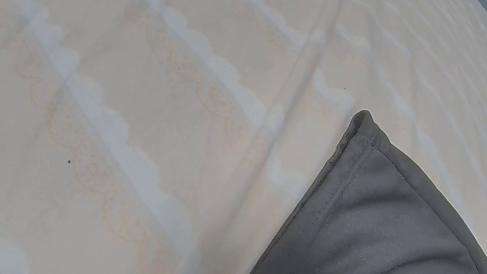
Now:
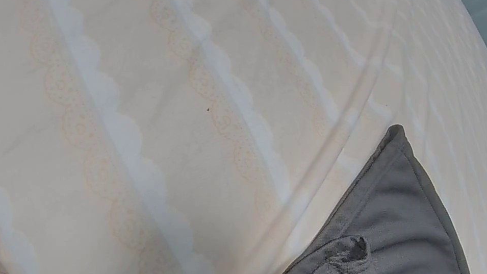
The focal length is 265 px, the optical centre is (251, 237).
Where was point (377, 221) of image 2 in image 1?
[344, 251]
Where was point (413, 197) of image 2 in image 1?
[402, 204]
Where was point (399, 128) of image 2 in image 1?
[365, 115]
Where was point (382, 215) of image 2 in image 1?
[349, 241]
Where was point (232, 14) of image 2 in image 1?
[110, 32]
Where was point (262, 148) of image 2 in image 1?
[144, 191]
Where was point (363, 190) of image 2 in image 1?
[312, 214]
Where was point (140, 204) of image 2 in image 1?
out of view
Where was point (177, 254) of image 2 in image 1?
out of view
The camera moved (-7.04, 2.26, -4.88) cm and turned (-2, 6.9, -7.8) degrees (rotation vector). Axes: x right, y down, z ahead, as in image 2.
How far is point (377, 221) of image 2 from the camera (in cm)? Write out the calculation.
In image 1: (344, 251)
Lens distortion: too large to triangulate
Depth ≈ 20.5 cm
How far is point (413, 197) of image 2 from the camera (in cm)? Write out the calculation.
In image 1: (402, 204)
Lens distortion: too large to triangulate
Depth ≈ 23.3 cm
